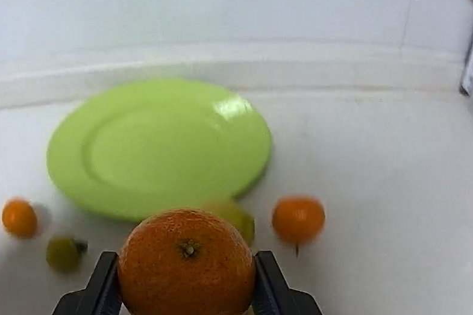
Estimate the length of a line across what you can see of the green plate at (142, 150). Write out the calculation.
Actual size: about 21.8 cm
Opposite edges: (49, 173), (263, 120)
Apparent size = sqrt((263 - 49)^2 + (173 - 120)^2) = 220 px
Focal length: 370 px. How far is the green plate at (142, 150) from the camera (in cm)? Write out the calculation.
Depth = focal length * actual size / apparent size = 370 * 21.8 / 220 = 36.7 cm
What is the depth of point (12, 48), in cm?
42.8
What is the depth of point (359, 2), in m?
0.401
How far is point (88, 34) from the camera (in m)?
0.426
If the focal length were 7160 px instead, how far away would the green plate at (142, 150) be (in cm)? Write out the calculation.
Depth = focal length * actual size / apparent size = 7160 * 21.8 / 220 = 709.5 cm
